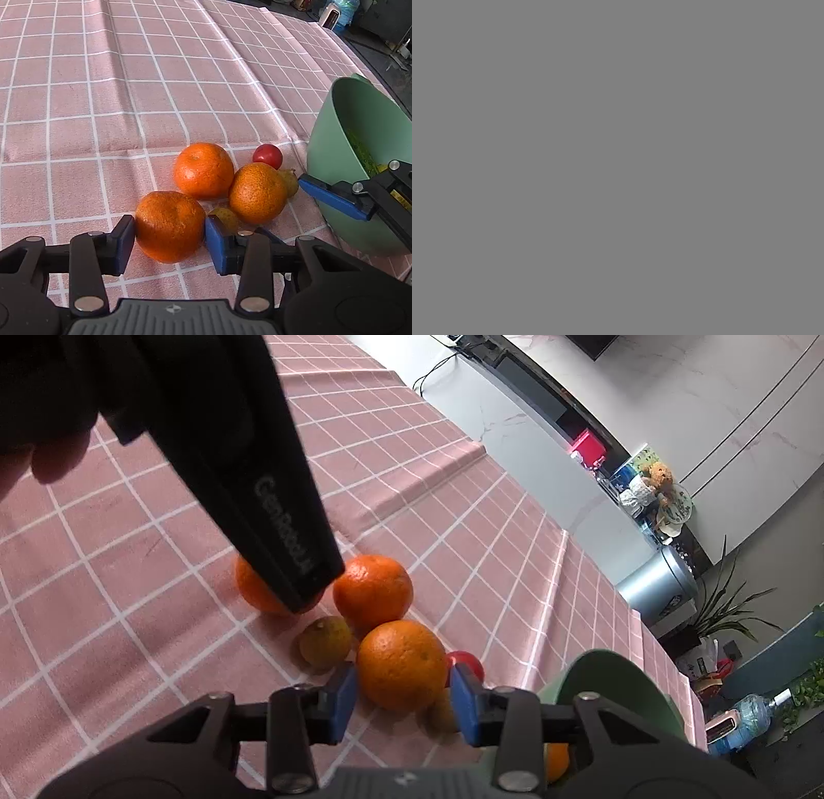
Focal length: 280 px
Input: Check: the pink checked cloth at pixel (57, 98) nearer than 7 in to camera? Return a boolean.
Output: False
Input: Find the depth of the spot at (214, 134). (in inches) A rough figure will do. Number only.
Output: 10
Input: Quick one: depth of the spot at (365, 63), in inches? A rough figure will do. Number only.
Output: 74
Input: What's the distance from my viewpoint to the green bowl at pixel (342, 136), in inches? A rough figure will do. Number only.
Output: 8
